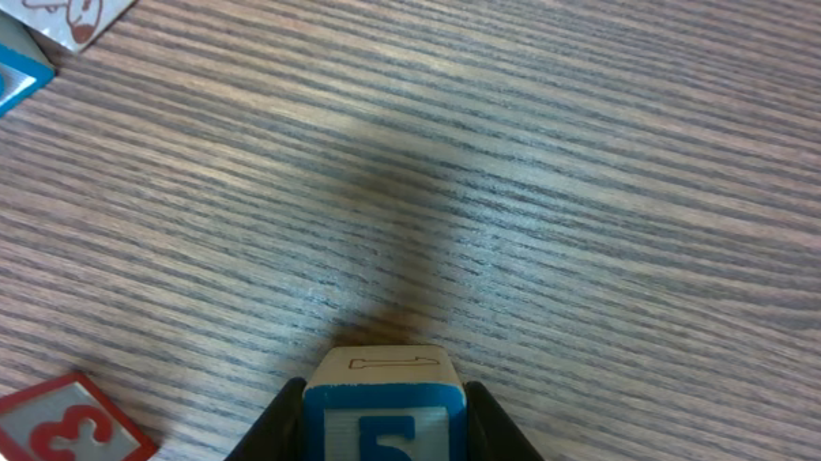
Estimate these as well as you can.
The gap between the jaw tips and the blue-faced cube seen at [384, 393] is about 0.021 m.
